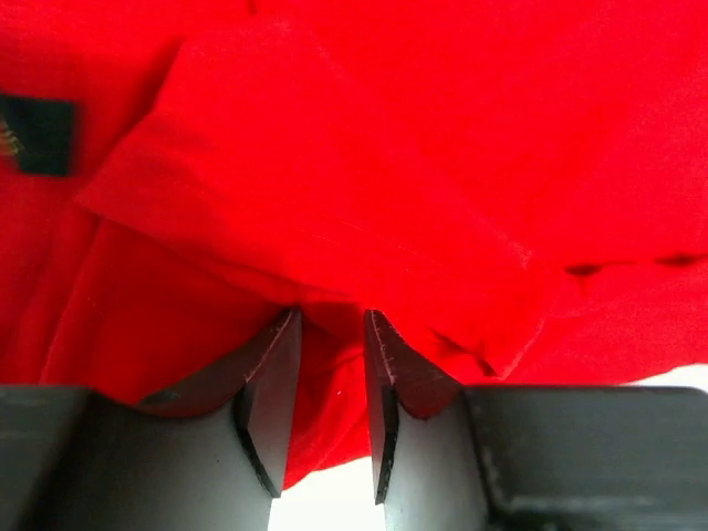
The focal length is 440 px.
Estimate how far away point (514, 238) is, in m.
0.182
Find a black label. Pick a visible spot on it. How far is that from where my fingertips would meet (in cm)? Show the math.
Where the fingertips would meet: at (329, 318), depth: about 14.9 cm
Black label: at (38, 136), depth: about 9.1 cm
Forward = object depth - fingertip depth = 9.1 - 14.9 = -5.8 cm
Right of the fingertips: about -6.0 cm
Down from the fingertips: about -4.5 cm
Total distance = sqrt(forward^2 + right^2 + down^2) = sqrt((-5.8)^2 + (-6.0)^2 + (-4.5)^2) = 9.5 cm
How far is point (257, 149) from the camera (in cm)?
11.7
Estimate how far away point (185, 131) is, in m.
0.104
